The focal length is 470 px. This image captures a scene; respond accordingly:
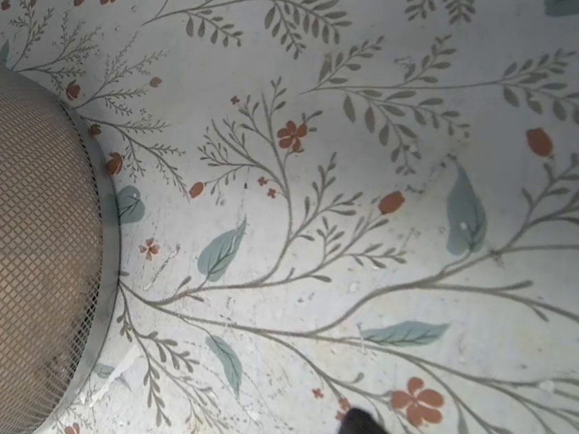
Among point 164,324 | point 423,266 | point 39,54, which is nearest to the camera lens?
point 423,266

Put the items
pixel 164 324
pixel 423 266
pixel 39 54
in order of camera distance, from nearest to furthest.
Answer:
pixel 423 266 → pixel 164 324 → pixel 39 54

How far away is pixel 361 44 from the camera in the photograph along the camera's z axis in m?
0.21

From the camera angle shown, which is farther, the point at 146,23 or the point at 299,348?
the point at 146,23

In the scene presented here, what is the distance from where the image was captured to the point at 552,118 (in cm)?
19.5

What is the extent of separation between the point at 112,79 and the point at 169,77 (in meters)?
0.04

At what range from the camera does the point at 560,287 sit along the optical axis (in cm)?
19.1

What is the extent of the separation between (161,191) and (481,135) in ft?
0.45

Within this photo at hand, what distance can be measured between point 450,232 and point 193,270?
0.350 ft

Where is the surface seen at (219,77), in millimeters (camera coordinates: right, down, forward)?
(-35, -65, 228)

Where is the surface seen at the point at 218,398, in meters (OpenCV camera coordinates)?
(-0.033, 0.075, 0.215)

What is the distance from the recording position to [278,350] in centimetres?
21.1

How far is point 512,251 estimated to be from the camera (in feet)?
0.64

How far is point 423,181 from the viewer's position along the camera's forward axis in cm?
20.3

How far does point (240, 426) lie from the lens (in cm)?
21.2

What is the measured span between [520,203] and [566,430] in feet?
0.22

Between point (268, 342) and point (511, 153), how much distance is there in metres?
0.11

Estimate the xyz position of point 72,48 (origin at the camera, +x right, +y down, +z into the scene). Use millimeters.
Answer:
(-131, -96, 255)

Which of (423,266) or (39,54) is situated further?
(39,54)

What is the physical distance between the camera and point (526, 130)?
7.73 inches

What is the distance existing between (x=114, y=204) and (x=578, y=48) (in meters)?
0.20

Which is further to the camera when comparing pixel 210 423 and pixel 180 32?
pixel 180 32

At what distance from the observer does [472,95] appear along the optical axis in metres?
0.20
